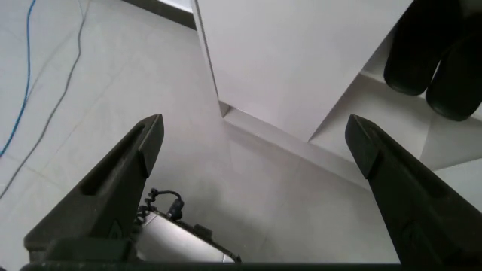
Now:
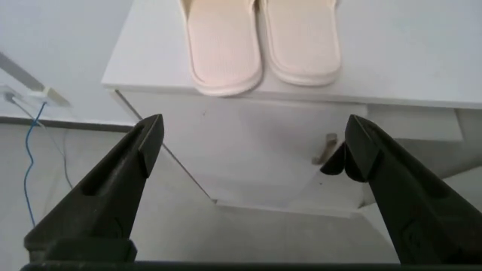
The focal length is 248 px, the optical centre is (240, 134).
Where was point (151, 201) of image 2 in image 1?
[151, 89]
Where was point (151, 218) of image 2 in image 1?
[145, 106]
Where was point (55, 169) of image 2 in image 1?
[70, 27]
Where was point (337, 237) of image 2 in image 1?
[346, 204]
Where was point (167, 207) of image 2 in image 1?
[165, 101]
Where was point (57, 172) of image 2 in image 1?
[72, 30]
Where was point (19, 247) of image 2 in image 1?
[9, 86]
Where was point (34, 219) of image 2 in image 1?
[33, 66]
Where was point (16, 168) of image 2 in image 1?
[36, 14]
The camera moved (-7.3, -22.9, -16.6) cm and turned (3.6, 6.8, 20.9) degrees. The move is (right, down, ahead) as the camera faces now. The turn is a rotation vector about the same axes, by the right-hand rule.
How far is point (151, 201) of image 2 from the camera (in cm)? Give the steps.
Match in image 1: (151, 89)
Lens distortion: small
With the camera's turn undone = (151, 89) rotated by (-3.6, -6.8, -20.9) degrees = (109, 144)
Disparity in y = 144 - 201 = -57 px
Pixels from centre = 144 - 134 = 10 px
Depth = (focal length · move down - pixels from centre · move ahead) / disparity = (248 · (-22.9) - 10 · (-16.6)) / (-57) = (-5679.2 - (-166)) / (-57) = -5513.2 / (-57) = 96.7 cm
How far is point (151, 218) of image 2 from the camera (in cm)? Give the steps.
Match in image 1: (145, 106)
Lens distortion: small
With the camera's turn undone = (145, 106) rotated by (-3.6, -6.8, -20.9) degrees = (109, 163)
Disparity in y = 163 - 218 = -55 px
Pixels from centre = 163 - 134 = 29 px
Depth = (focal length · move down - pixels from centre · move ahead) / disparity = (248 · (-22.9) - 29 · (-16.6)) / (-55) = (-5679.2 - (-481.4)) / (-55) = -5197.8 / (-55) = 94.5 cm
